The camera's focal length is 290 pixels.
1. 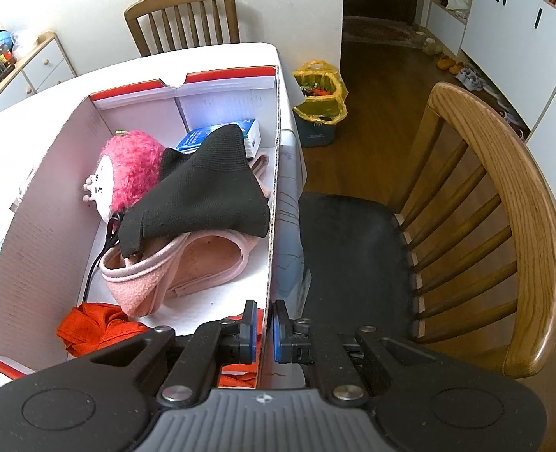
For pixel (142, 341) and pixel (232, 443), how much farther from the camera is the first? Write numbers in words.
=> four centimetres
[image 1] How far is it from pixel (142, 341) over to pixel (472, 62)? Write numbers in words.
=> two hundred sixty-eight centimetres
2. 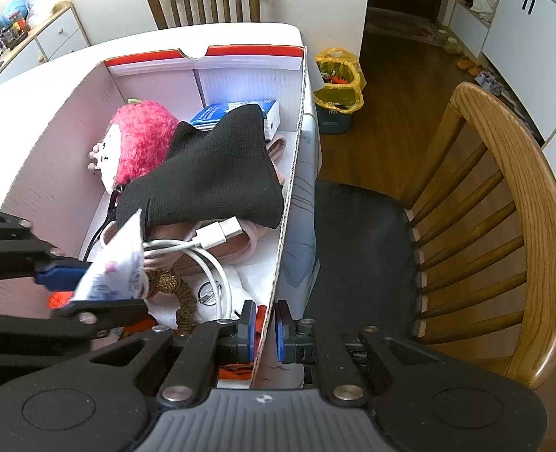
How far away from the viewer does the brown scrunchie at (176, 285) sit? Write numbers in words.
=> twenty centimetres
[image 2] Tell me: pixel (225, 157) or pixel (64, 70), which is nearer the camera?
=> pixel (225, 157)
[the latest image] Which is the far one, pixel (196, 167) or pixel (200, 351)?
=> pixel (196, 167)
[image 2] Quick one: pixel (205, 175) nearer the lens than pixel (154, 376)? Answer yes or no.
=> no
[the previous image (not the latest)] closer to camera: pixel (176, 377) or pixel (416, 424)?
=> pixel (416, 424)
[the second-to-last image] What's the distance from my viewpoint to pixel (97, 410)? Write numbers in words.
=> four centimetres
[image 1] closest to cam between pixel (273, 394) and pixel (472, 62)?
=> pixel (273, 394)
